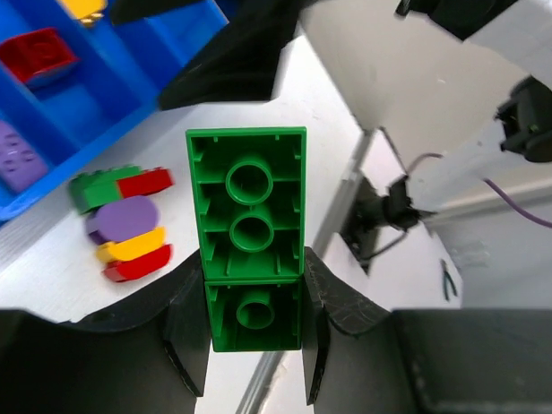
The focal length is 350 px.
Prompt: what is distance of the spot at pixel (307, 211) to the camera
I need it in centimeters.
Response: around 60.9 centimetres

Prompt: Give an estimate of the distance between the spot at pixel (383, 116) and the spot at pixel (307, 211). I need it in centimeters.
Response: around 44.1 centimetres

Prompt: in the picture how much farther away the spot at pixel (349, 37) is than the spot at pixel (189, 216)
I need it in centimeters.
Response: around 38.9 centimetres

